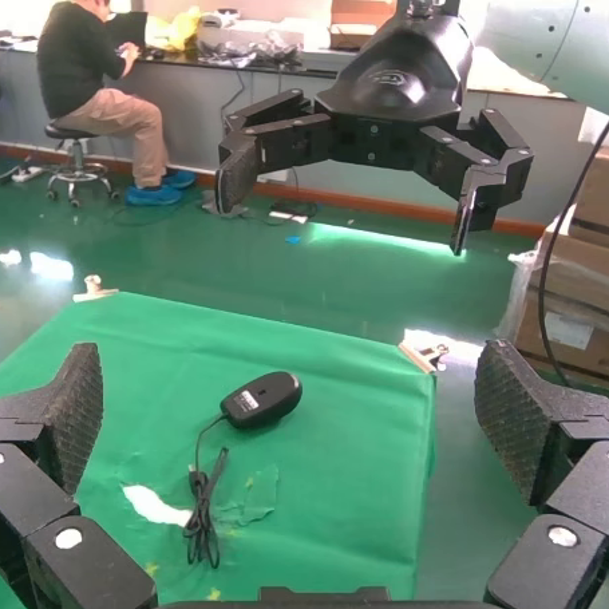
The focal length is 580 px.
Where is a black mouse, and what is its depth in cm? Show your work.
Pixel: (263, 398)
Endpoints: (252, 380), (272, 422)
Apparent span = sqrt((272 - 252)^2 + (422 - 380)^2) = 47 px
Physical span ≈ 6.2 cm
Distance from the camera = focal length * physical span / apparent span = 580 * 6.2 / 47 = 76.5 cm
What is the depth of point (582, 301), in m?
1.866
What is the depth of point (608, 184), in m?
1.682
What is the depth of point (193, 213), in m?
3.302
